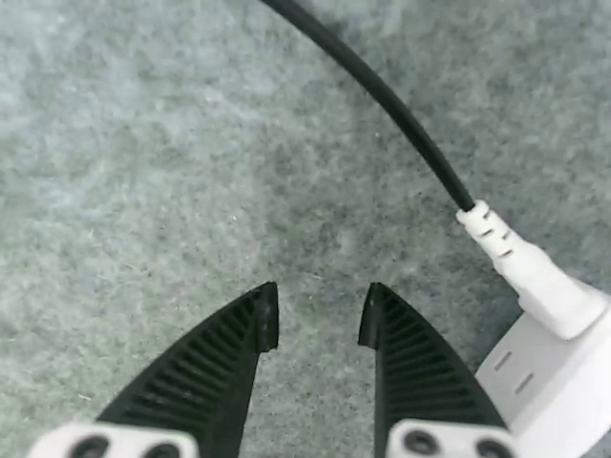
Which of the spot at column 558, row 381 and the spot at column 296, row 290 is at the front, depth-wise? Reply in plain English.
The spot at column 558, row 381 and the spot at column 296, row 290 differ in depth, and the closer of them is the spot at column 558, row 381.
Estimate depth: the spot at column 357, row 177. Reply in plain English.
The range from the camera to the spot at column 357, row 177 is 11.9 centimetres.
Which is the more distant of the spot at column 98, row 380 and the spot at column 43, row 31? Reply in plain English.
Of the spot at column 98, row 380 and the spot at column 43, row 31, the one farther from the camera is the spot at column 98, row 380.
